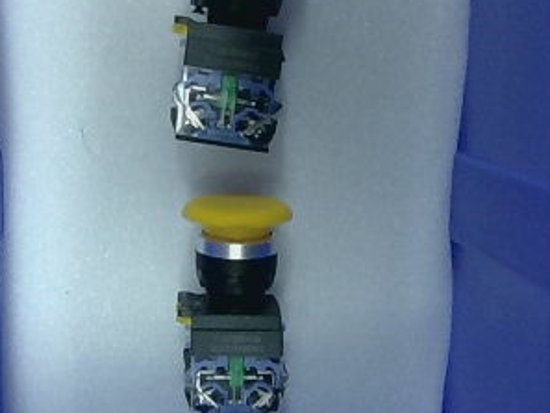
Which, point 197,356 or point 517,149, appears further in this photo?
point 197,356

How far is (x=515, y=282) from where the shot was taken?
274 millimetres

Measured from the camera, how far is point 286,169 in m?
0.32

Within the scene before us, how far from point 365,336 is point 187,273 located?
73 mm

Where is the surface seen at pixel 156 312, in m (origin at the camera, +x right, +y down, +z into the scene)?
(-0.045, 0.040, 0.329)

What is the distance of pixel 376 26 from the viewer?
31.6 centimetres

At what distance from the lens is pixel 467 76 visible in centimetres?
31.6

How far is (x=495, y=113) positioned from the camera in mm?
291

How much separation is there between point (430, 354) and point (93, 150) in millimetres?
150

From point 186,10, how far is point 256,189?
0.07 metres

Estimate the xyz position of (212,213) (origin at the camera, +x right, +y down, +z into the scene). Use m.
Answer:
(-0.022, 0.003, 0.298)

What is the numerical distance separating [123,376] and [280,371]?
67 mm

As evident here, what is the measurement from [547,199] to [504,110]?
0.149 feet

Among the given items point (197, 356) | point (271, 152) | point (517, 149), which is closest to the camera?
point (517, 149)

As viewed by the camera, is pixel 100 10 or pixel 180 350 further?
pixel 180 350

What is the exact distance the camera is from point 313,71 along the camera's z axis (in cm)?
31.7

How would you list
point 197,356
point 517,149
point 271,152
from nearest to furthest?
point 517,149 → point 197,356 → point 271,152

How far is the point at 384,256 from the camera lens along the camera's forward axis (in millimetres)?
331

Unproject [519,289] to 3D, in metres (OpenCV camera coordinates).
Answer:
(0.075, 0.026, 0.271)

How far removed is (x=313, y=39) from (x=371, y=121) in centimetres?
3.6

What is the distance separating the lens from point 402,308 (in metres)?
0.33

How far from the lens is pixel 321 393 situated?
338 millimetres
